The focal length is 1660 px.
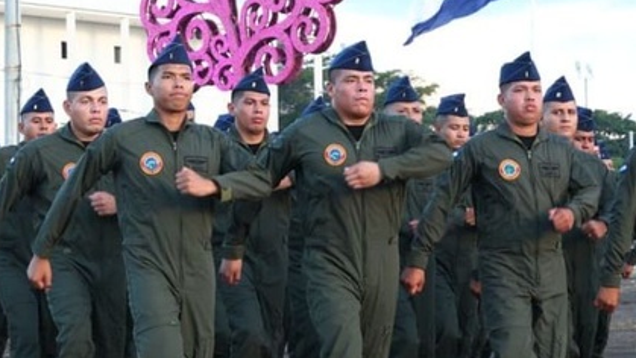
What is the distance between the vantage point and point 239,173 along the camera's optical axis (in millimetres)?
8968

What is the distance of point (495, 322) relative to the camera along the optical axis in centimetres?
968

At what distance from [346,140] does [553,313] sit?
163 cm

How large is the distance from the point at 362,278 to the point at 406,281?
63 centimetres

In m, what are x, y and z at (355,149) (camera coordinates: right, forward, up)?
(0.22, 9.45, 0.17)

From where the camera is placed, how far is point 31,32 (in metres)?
70.2

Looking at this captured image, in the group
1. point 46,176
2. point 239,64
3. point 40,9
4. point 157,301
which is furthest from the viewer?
point 40,9

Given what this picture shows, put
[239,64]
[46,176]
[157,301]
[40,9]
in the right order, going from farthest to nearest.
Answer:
[40,9] → [239,64] → [46,176] → [157,301]

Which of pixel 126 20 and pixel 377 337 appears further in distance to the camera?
pixel 126 20

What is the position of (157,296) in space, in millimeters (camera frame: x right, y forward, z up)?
(-853, 8777, -624)

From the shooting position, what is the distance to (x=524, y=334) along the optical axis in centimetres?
965

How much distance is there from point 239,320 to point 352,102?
232 cm

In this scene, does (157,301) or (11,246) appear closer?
(157,301)

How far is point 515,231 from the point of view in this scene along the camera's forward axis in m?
9.80

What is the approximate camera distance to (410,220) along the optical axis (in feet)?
39.5

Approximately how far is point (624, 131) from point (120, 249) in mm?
60297

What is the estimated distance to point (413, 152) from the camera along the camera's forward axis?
924 centimetres

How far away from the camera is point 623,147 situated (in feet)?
226

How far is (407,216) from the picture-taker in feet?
39.7

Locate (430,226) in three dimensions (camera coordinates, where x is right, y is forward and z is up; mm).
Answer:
(668, 9888, -284)

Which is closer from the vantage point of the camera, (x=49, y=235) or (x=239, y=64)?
(x=49, y=235)

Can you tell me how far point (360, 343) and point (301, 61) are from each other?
832 inches

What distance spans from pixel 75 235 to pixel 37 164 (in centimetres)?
57
